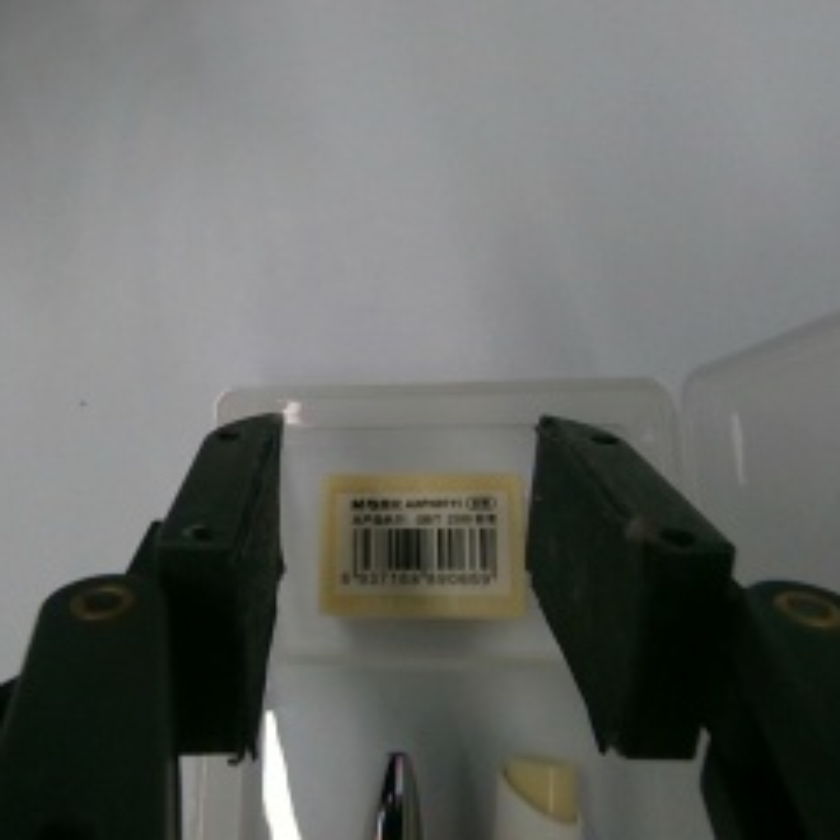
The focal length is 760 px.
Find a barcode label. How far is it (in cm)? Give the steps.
Location: (421, 533)
Edges: (327, 546), (519, 546)
Apparent span = 519 - 327 = 192 px
Actual span ≈ 3.0 cm
Depth = focal length * actual span / apparent span = 760 * 3.0 / 192 = 11.9 cm
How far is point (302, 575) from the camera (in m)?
0.132
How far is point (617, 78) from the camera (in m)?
0.152
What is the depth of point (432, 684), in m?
0.129
